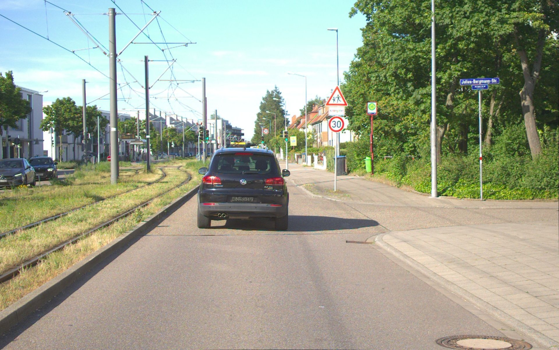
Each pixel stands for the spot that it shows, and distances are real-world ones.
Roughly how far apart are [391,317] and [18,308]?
11.8 ft

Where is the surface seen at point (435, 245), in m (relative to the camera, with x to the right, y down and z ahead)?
(2.65, 1.23, 16.68)

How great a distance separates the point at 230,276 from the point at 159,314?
3.16 m

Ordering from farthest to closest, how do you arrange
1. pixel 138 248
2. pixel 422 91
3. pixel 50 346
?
pixel 422 91, pixel 138 248, pixel 50 346

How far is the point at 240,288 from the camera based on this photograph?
37.7 ft

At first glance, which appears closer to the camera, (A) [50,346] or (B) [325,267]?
(A) [50,346]

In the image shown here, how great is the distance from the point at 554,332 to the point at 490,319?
3.46 ft

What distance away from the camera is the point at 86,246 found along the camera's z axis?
610 inches

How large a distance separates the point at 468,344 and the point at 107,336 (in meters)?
3.08

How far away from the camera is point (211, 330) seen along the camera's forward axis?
8999 mm

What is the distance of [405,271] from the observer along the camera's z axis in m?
13.7

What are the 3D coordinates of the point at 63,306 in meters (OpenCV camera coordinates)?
(-2.13, 1.34, 9.95)

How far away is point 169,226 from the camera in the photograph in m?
20.8

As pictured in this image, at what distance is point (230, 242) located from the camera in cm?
1751

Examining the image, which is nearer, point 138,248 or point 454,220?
point 138,248

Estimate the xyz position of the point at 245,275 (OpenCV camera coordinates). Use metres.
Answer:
(-0.41, 1.33, 12.88)

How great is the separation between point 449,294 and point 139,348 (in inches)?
185

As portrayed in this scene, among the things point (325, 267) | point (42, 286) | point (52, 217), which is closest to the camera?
point (42, 286)

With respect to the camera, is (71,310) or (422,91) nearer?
(71,310)

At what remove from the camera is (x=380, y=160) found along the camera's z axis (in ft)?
153

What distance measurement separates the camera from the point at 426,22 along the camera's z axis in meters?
32.4

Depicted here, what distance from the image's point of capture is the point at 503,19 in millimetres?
29163

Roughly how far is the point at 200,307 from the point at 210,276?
263 cm
